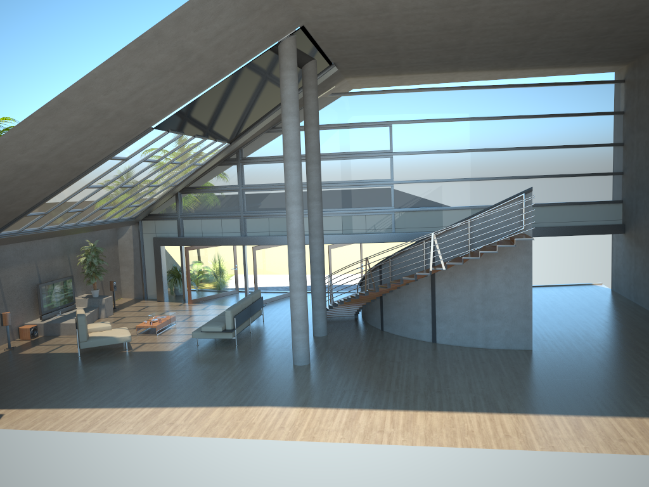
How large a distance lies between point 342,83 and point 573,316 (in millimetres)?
9761

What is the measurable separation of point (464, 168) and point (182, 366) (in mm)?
10454

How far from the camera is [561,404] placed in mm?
9536

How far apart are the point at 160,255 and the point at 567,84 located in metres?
14.4

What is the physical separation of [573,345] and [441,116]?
319 inches

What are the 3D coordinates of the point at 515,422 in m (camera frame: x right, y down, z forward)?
(3.03, 2.84, 8.92)

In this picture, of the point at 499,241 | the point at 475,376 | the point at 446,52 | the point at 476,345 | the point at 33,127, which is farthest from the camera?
the point at 446,52

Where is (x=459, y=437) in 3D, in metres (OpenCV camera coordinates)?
(2.03, 2.92, 8.49)

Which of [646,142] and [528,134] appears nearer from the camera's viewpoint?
[646,142]

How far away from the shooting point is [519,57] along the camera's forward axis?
15.4 metres

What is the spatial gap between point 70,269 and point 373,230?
9.69m

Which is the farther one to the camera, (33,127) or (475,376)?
(475,376)

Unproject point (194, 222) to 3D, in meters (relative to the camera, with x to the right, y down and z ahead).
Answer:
(-4.48, -0.71, 19.33)

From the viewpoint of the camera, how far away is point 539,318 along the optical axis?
15.4 meters

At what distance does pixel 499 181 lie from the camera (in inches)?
696

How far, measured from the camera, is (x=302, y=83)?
49.7ft

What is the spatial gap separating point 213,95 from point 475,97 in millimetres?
8891

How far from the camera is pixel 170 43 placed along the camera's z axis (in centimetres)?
904

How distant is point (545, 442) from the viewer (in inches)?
323

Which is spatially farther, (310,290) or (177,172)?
(310,290)

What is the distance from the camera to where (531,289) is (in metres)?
12.5

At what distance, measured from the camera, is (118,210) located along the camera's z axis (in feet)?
56.5

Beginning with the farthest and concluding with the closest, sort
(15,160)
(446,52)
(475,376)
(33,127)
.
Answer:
(446,52) → (475,376) → (15,160) → (33,127)
